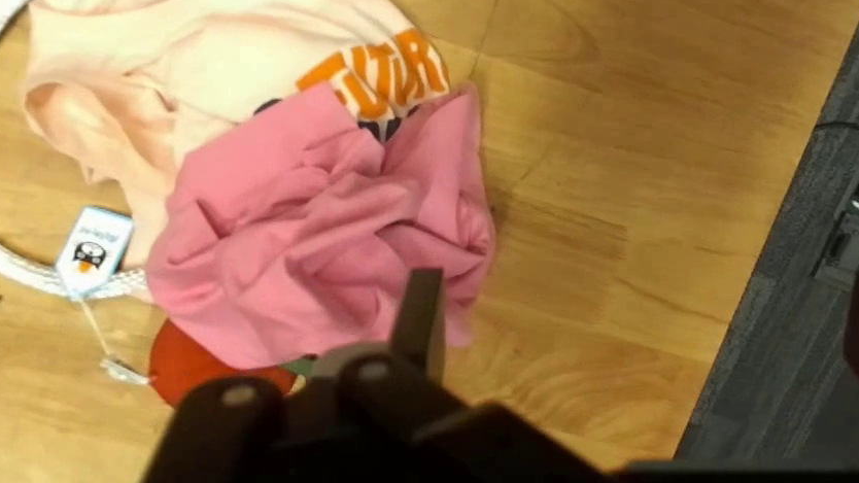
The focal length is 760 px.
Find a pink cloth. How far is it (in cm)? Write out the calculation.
Pixel: (318, 210)
Edges: (154, 242), (486, 204)
Apparent span = √((486 - 154)² + (242 - 204)²) = 334 px
Real span ≈ 17.3 cm
Distance from the camera = focal length × real span / apparent span = 760 × 17.3 / 334 = 39.4 cm
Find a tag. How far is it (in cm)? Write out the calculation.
Pixel: (103, 229)
Edges: (70, 297), (112, 212)
Apparent span = √((112 - 70)² + (297 - 212)²) = 95 px
Real span ≈ 5.4 cm
Distance from the camera = focal length × real span / apparent span = 760 × 5.4 / 95 = 43.2 cm
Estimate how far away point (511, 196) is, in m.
0.482
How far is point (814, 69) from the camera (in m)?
0.490
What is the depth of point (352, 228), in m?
0.375
